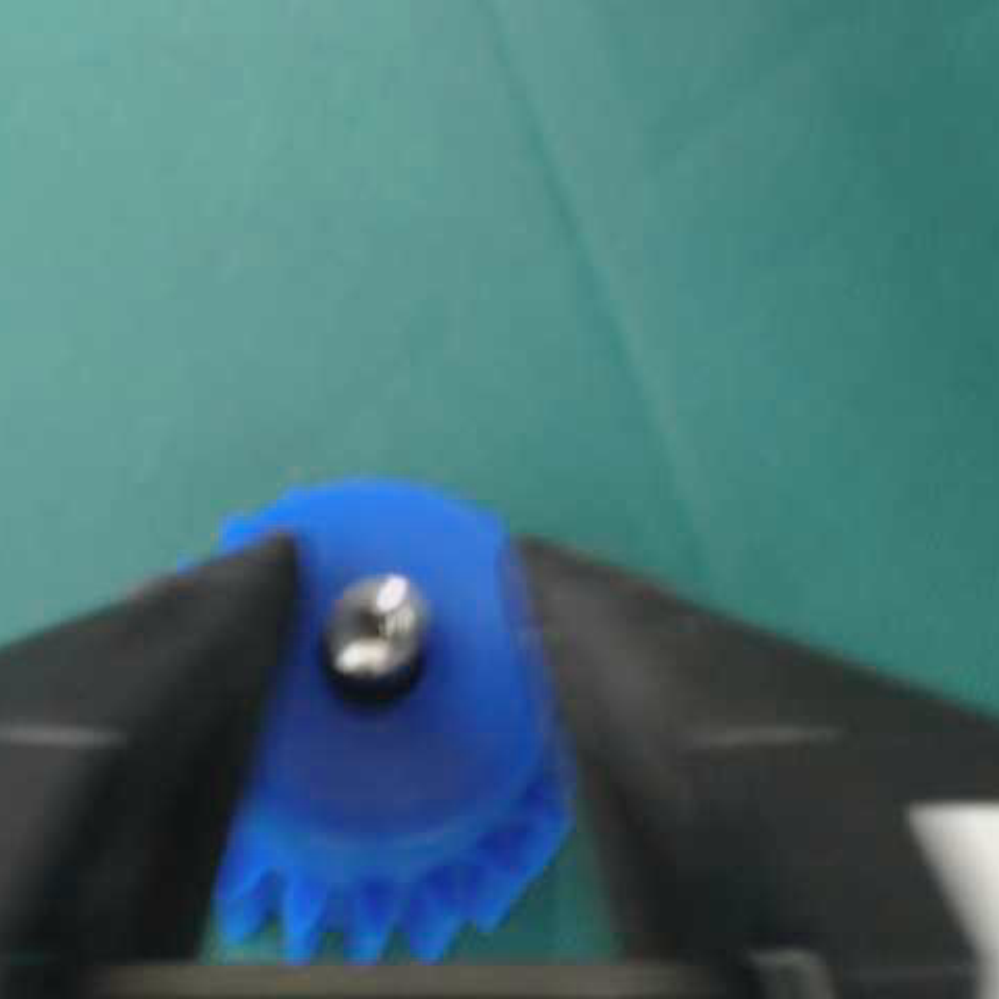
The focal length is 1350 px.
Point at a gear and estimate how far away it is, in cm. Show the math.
Location: (406, 810)
Endpoints: (388, 942), (401, 486)
Apparent size = sqrt((401 - 388)^2 + (942 - 486)^2) = 456 px
True size ≈ 5.7 cm
Depth = focal length * true size / apparent size = 1350 * 5.7 / 456 = 16.9 cm
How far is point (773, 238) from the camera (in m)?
0.26
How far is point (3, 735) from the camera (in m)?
0.08
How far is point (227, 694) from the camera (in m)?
0.10
